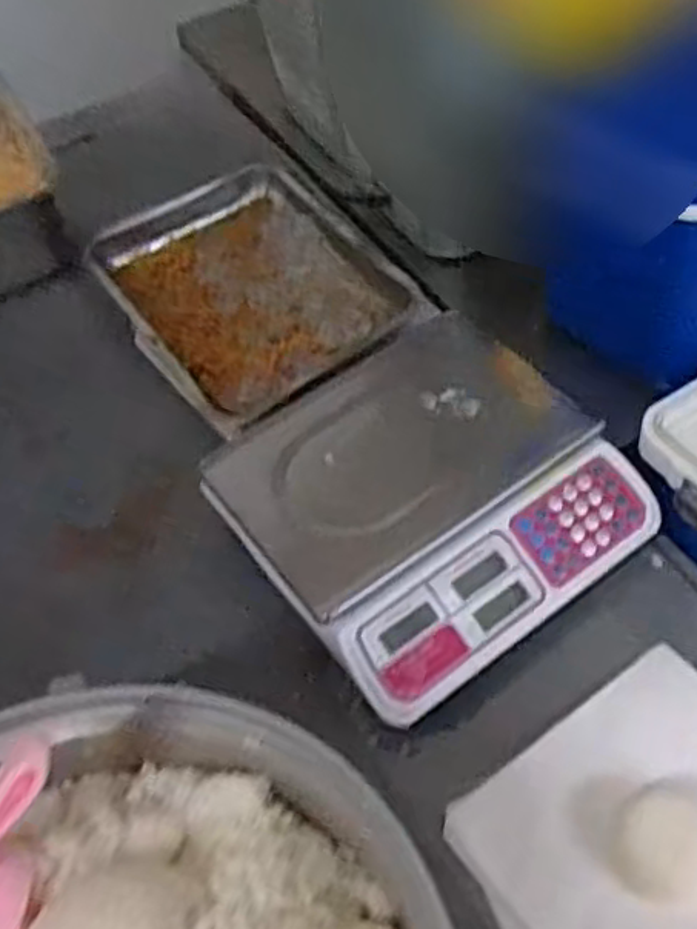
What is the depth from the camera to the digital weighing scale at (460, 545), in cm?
89.2
